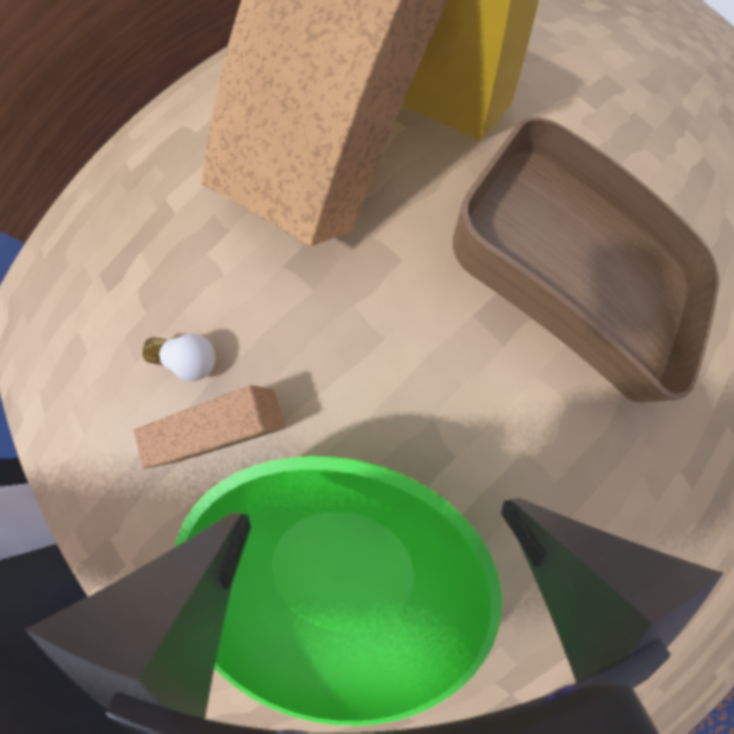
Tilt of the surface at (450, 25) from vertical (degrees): 0
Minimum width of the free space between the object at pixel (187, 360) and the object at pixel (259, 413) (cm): 1.5
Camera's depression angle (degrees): 81
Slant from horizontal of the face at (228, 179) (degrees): 46
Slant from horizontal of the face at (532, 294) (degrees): 90
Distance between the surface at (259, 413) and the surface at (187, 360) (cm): 4.5
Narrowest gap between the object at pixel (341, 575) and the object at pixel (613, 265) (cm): 8.6
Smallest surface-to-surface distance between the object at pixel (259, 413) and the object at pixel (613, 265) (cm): 10.5
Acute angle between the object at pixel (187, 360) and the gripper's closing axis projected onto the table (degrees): 12
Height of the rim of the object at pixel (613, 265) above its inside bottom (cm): 2.7
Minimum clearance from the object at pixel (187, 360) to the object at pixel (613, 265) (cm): 12.3
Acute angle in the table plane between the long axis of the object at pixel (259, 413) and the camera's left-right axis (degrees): 19
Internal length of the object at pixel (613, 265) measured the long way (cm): 13.3
